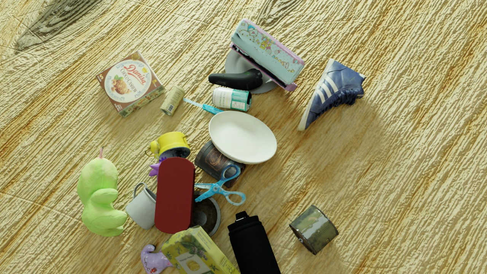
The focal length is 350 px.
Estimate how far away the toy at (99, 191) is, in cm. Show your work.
Opposite edges: (101, 146), (121, 233)
True size ≈ 21.7 cm
Size in pixels = √((121 − 101)² + (233 − 146)²) = 89 px
Distance = focal length × true size / size in pixels = 350 × 21.7 / 89 = 85.3 cm
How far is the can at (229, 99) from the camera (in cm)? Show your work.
Opposite edges: (212, 95), (251, 101)
True size ≈ 10.7 cm
Size in pixels = √((251 − 212)² + (101 − 95)²) = 39 px
Distance = focal length × true size / size in pixels = 350 × 10.7 / 39 = 96.0 cm
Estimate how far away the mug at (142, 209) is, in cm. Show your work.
Opposite edges: (143, 182), (143, 228)
True size ≈ 11.5 cm
Size in pixels = 228 − 182 = 46 px
Distance = focal length × true size / size in pixels = 350 × 11.5 / 46 = 87.5 cm
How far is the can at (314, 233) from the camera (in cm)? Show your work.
Opposite edges: (300, 214), (327, 244)
True size ≈ 9.4 cm
Size in pixels = √((327 − 300)² + (244 − 214)²) = 40 px
Distance = focal length × true size / size in pixels = 350 × 9.4 / 40 = 82.2 cm
